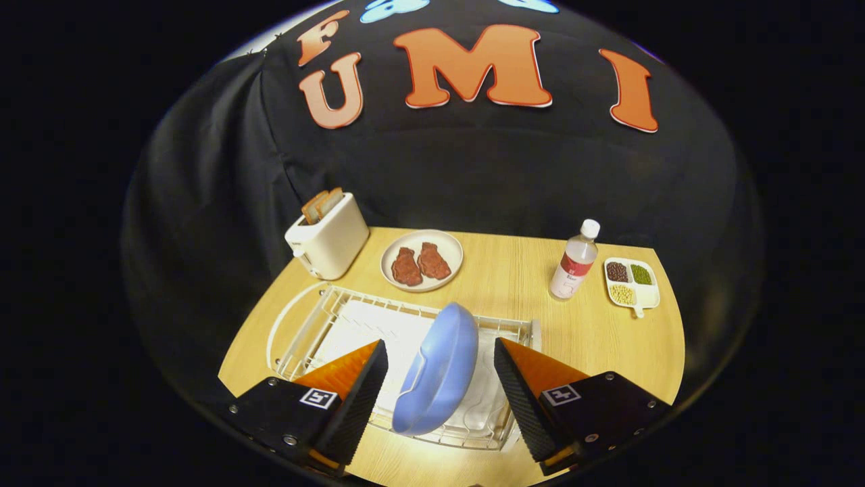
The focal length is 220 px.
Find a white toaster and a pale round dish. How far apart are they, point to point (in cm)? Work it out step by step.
White toaster: pixel (329, 245), depth ~ 46.0 cm
Pale round dish: pixel (417, 241), depth ~ 57.5 cm
Gap in the image plane ~ 19.4 cm
Depth gap = 57.5 - 46.0 = 11.5 cm
Total distance = sqrt(gap in the image plane**2 + depth gap**2) = sqrt(19.4**2 + 11.5**2) = 22.6 cm
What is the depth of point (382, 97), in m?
0.412
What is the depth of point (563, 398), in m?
0.057
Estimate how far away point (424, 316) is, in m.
0.401
